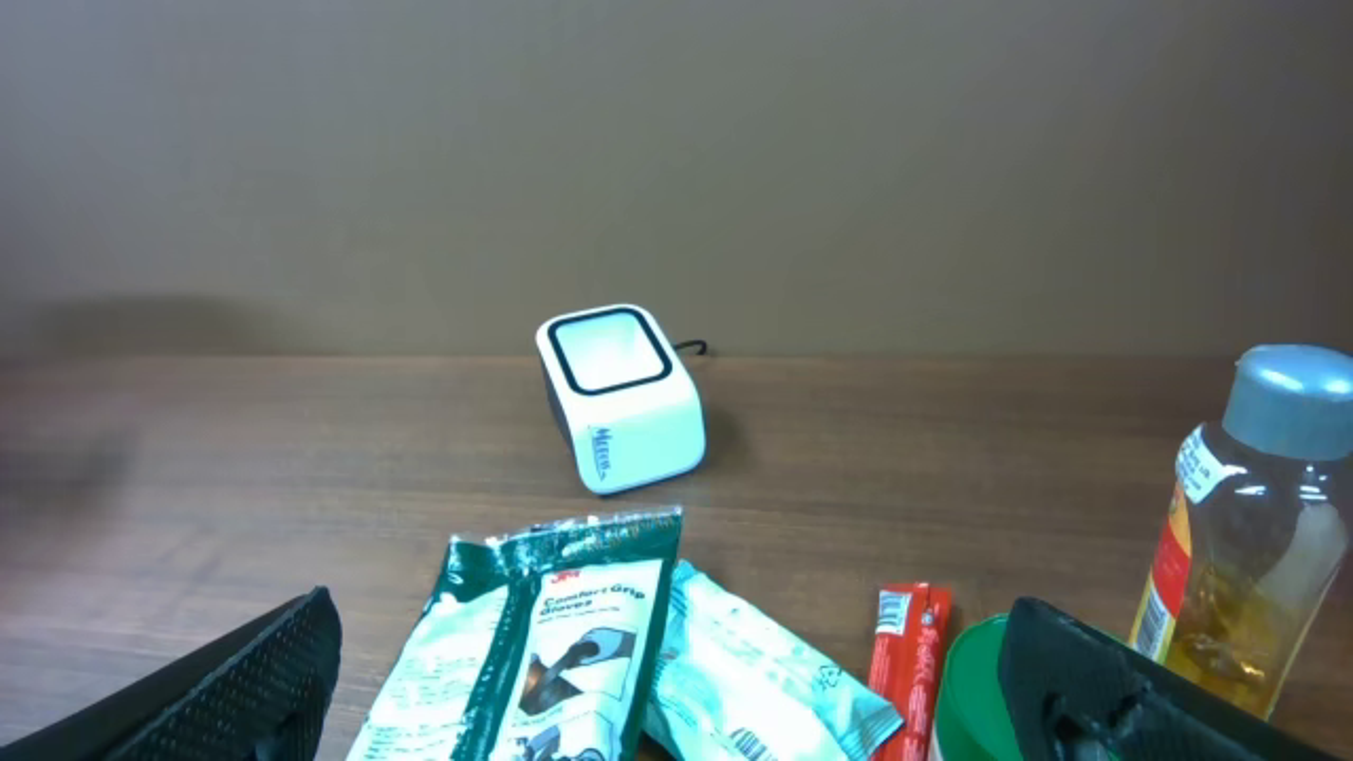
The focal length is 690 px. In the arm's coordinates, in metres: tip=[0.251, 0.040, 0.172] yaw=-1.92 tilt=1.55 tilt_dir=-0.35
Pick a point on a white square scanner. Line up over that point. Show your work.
White square scanner: pixel (618, 379)
Spot straight below the gripper: below the image
Offset right in the image ≈ -0.044 m
Offset up in the image ≈ 0.340 m
Image right, in the arm's axes = (cos(yaw), sin(yaw)) = (cos(-1.92), sin(-1.92)) = (-0.342, -0.940)
Image up, in the arm's axes = (-sin(yaw), cos(yaw)) = (0.940, -0.342)
Move = offset right × image right + offset up × image up = -0.044 × (-0.342, -0.940) + 0.340 × (0.940, -0.342) = (0.335, -0.075) m
Target = tip + move = (0.251, 0.040) + (0.335, -0.075) = (0.586, -0.035) m
Length of the move = √(0.335² + (-0.075)²) = 0.343 m
Lined up before the move (within 0.02 m)? 0.343 ≥ 0.02, so no
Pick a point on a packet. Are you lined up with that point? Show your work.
Packet: pixel (519, 679)
Spot straight below the gripper: below the image
Offset right in the image ≈ -0.075 m
Offset up in the image ≈ 0.133 m
Image right, in the arm's axes = (cos(yaw), sin(yaw)) = (cos(-1.92), sin(-1.92)) = (-0.342, -0.940)
Image up, in the arm's axes = (-sin(yaw), cos(yaw)) = (0.940, -0.342)
Move = offset right × image right + offset up × image up = -0.075 × (-0.342, -0.940) + 0.133 × (0.940, -0.342) = (0.151, 0.025) m
Target = tip + move = (0.251, 0.040) + (0.151, 0.025) = (0.402, 0.065) m
Length of the move = √(0.151² + 0.025²) = 0.153 m
Lined up (within 0.02 m)? 0.153 ≥ 0.02, so no
